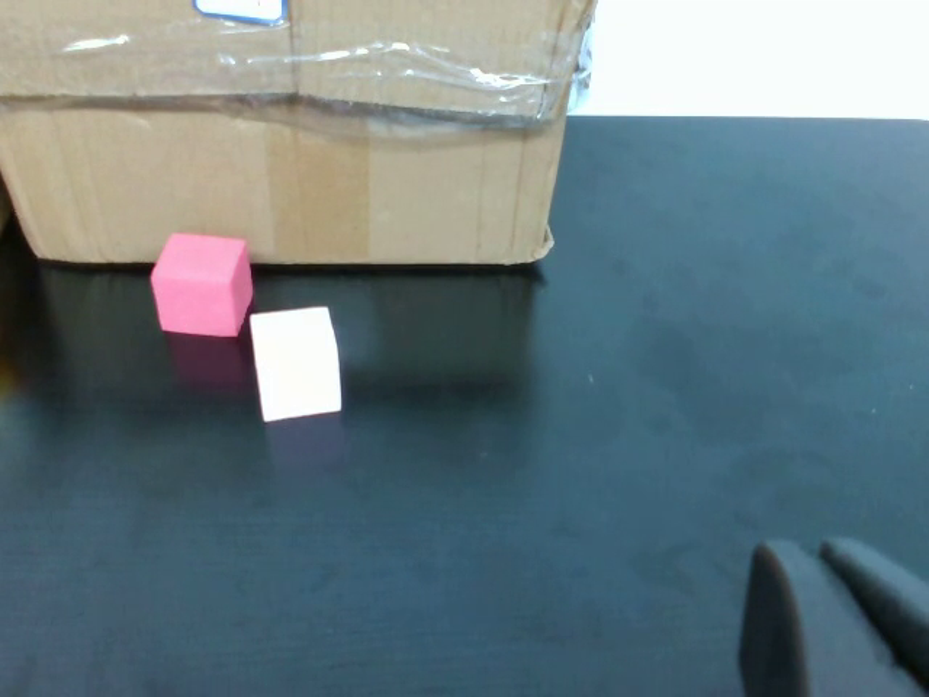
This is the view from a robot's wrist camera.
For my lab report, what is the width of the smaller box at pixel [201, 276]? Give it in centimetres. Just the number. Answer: 5.3
